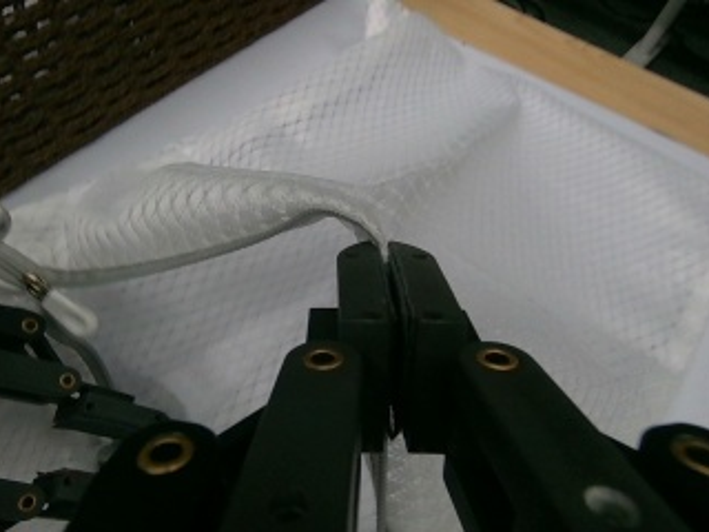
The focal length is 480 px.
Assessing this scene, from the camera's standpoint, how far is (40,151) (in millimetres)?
262

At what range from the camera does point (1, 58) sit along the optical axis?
21.9cm

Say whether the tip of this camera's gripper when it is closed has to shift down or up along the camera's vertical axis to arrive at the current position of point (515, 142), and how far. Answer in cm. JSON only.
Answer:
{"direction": "up", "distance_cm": 8.3}

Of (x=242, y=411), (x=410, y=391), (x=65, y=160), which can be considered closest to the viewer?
(x=410, y=391)

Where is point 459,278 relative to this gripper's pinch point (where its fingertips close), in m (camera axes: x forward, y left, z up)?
(0.141, -0.049, 0.000)

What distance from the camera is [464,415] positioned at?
0.235 feet

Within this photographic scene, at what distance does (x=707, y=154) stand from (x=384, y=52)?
8.71 inches

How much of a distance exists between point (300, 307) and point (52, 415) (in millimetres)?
115

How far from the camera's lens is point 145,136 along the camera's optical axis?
0.950ft

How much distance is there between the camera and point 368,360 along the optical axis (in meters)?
0.081

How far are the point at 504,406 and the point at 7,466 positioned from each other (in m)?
0.204

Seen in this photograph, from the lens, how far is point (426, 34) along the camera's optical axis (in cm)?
34.2

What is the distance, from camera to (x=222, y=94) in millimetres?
312

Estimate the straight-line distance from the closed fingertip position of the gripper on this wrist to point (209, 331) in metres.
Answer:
0.139

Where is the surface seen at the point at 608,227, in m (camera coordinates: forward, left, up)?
(0.277, -0.144, 0.022)

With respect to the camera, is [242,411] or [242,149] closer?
[242,411]

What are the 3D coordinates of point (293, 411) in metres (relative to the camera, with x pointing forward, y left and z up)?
(0.062, 0.008, -0.019)

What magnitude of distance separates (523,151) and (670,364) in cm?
14.3

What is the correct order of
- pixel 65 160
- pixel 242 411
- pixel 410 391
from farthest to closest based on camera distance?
pixel 65 160 > pixel 242 411 > pixel 410 391

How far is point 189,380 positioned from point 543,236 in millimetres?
200

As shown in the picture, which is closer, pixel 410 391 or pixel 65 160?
pixel 410 391

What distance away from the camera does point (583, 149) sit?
303 mm

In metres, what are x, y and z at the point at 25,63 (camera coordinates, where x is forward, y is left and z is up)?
(0.227, 0.160, 0.099)

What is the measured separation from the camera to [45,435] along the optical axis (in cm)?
19.0

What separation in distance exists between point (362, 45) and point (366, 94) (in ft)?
0.145

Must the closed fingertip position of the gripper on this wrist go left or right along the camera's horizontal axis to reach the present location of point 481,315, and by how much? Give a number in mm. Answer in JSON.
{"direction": "right", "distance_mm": 58}

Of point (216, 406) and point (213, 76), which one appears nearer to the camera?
point (216, 406)
